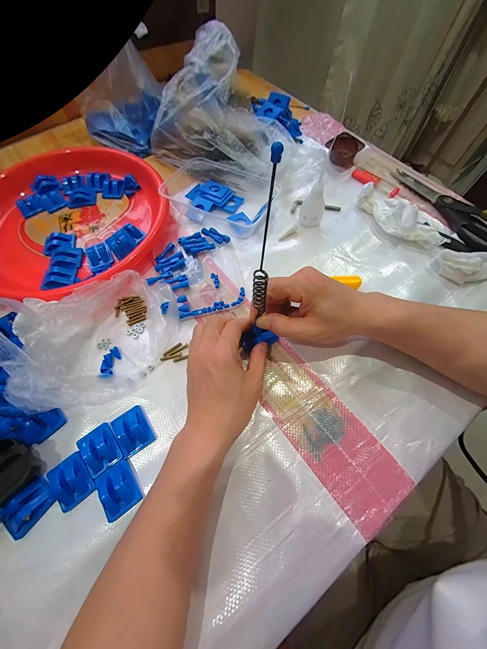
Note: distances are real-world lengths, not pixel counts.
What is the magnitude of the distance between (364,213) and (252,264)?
208mm

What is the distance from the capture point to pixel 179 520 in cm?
18.7

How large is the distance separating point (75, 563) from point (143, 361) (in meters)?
0.197

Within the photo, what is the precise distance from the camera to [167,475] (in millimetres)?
218

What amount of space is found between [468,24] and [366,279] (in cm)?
155.6

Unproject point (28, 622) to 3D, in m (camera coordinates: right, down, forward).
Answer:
(-0.187, 0.259, 0.212)

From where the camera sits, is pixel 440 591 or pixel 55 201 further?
pixel 55 201

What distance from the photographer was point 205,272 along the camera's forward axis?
357mm

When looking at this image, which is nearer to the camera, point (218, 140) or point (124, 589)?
point (124, 589)

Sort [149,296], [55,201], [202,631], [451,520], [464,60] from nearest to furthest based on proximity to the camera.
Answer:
[202,631] → [149,296] → [451,520] → [55,201] → [464,60]

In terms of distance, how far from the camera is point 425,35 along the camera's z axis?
0.889 meters

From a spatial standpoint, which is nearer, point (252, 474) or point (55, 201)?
point (252, 474)

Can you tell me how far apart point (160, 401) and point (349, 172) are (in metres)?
0.492

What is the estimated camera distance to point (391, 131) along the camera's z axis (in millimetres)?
1199

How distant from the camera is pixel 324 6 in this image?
721 mm

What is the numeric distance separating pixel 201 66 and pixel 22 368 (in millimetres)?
470

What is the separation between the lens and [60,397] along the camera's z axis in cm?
25.4

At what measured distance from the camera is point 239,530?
0.233 m

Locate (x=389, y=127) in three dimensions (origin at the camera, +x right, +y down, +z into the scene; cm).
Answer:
(70.2, -94.7, 117.6)

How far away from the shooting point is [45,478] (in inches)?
9.92

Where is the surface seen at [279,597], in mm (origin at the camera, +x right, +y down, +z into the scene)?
(32, 237, 212)

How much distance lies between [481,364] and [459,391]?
54mm

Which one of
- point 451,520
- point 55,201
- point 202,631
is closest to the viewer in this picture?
point 202,631
